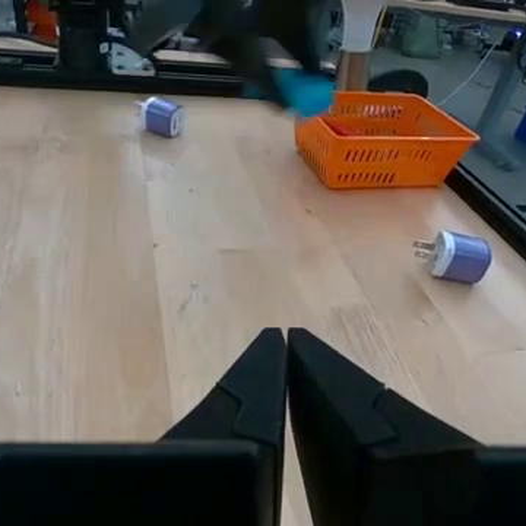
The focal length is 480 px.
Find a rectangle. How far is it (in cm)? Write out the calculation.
Pixel: (306, 91)
Endpoints: (305, 72), (305, 117)
Size in pixels = 117 - 72 = 45 px
True size ≈ 3.2 cm
Depth = focal length * true size / size in pixels = 480 * 3.2 / 45 = 34.1 cm
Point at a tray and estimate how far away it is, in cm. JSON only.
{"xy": [382, 139], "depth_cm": 40.8}
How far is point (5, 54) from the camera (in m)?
0.540
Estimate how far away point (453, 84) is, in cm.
345.6
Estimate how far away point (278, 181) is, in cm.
44.0
